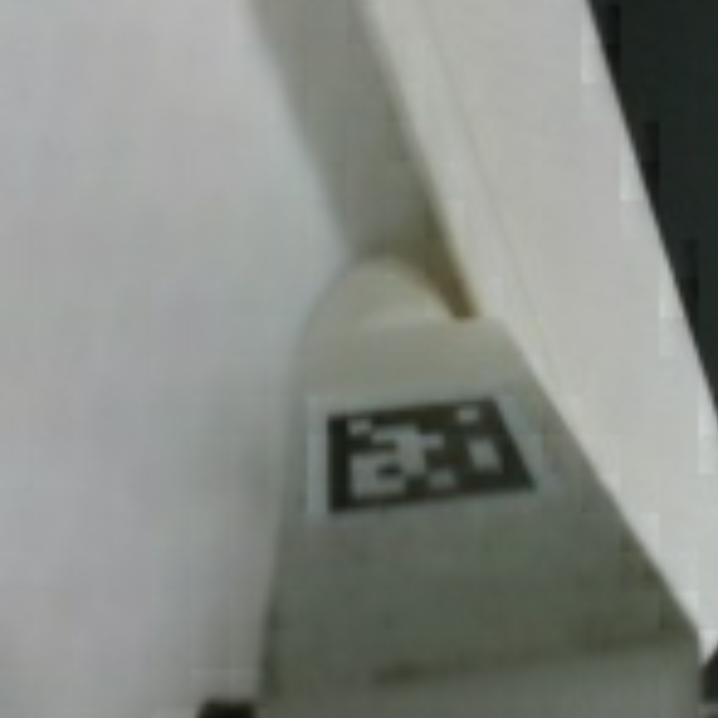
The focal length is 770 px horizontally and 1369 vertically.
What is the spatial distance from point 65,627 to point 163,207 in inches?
1.85

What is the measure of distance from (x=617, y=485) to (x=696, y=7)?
5.8cm

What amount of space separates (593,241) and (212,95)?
6.5cm

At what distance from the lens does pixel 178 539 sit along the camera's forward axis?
0.467 feet

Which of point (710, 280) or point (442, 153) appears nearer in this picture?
point (442, 153)

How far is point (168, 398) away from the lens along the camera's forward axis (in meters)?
0.139

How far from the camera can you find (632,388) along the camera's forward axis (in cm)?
12.0

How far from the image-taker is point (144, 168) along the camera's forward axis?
0.133 metres

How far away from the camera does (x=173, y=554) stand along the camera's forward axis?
0.468 ft

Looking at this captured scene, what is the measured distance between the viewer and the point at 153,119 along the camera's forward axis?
132mm

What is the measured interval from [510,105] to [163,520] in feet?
0.245

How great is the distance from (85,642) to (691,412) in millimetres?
108

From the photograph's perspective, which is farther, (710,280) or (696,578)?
(710,280)

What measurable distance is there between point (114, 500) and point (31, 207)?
0.104ft

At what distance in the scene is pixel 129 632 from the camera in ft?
0.472

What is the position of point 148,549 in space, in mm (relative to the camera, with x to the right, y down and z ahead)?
(-38, 19, 142)

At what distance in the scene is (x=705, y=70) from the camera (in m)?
0.145

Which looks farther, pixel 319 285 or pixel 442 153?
pixel 319 285

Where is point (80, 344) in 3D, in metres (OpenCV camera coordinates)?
(-0.048, -0.001, 0.136)

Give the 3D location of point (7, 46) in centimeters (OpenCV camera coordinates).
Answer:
(-5.7, -2.9, 12.9)

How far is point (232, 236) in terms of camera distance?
0.136 metres
